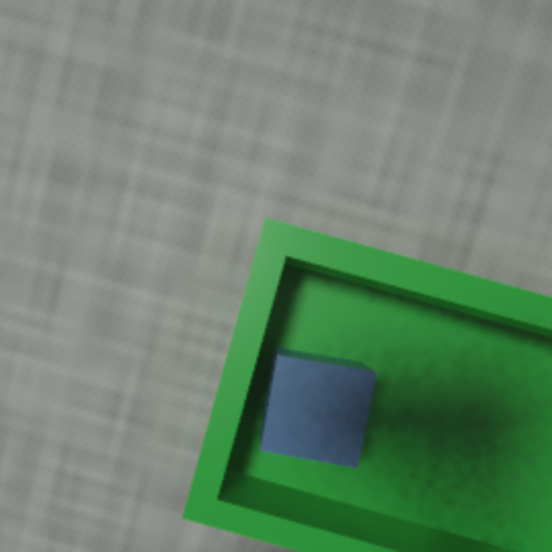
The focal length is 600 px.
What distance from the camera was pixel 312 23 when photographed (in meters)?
0.16

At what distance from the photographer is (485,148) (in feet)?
0.53

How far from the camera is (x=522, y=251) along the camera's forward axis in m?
0.16

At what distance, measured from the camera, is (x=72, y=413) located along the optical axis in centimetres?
15.8
